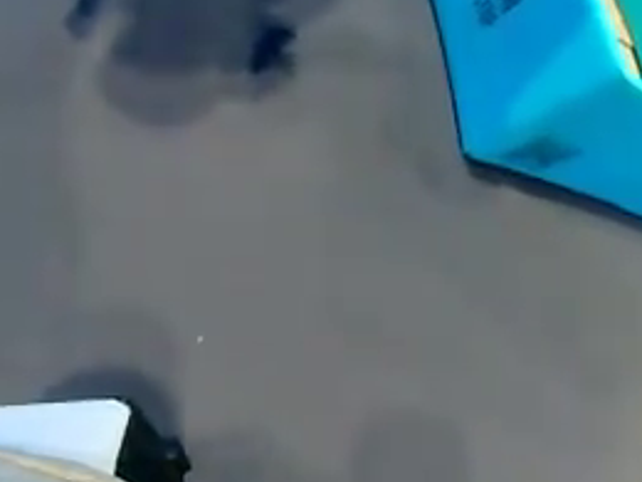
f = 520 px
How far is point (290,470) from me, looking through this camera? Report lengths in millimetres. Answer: 253
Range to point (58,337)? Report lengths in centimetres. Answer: 22.7
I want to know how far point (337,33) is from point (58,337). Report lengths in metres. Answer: 0.261
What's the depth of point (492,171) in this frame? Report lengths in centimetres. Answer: 35.8
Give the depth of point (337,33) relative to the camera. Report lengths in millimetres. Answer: 339
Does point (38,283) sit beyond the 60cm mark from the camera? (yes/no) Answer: No.
